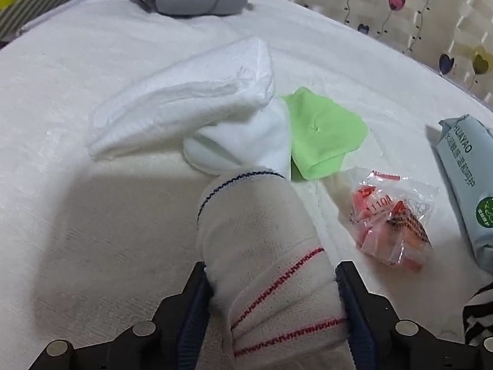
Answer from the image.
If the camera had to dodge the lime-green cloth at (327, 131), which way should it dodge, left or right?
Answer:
left
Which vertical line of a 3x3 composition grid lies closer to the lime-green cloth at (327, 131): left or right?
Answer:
right
